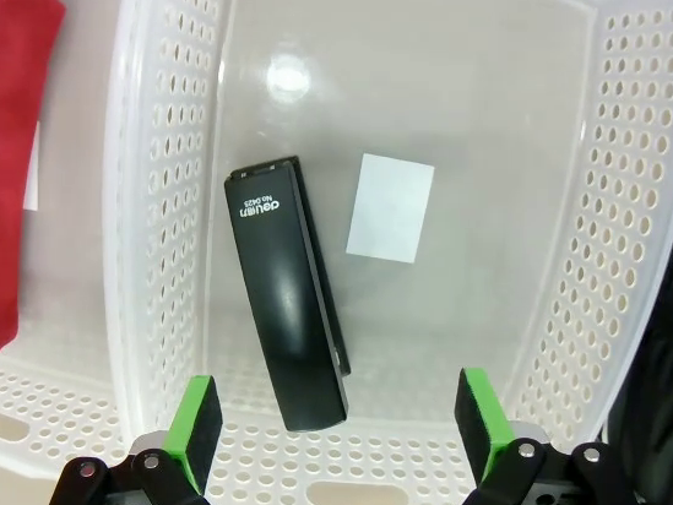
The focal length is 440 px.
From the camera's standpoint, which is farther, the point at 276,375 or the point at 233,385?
the point at 233,385

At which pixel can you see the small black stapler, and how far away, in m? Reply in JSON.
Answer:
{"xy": [288, 291], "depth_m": 0.178}

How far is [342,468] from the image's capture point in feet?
0.734

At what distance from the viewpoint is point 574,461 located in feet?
0.280

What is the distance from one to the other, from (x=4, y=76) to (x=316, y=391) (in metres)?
0.201

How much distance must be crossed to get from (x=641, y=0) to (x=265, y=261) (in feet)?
0.675

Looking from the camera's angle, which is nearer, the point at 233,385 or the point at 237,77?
the point at 237,77

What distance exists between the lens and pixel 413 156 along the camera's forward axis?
209 mm

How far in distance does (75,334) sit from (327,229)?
165 mm

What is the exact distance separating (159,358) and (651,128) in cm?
23.6

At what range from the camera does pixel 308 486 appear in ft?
0.686

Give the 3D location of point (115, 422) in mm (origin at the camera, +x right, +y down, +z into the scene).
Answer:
(-128, 98, 224)

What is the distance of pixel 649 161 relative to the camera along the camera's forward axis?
0.154 metres

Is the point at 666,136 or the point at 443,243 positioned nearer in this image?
the point at 666,136

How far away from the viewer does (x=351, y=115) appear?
0.666 feet

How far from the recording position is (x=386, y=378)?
0.808ft

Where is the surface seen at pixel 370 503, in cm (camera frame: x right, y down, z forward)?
(1.8, 13.0, 20.5)

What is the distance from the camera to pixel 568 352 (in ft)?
0.653
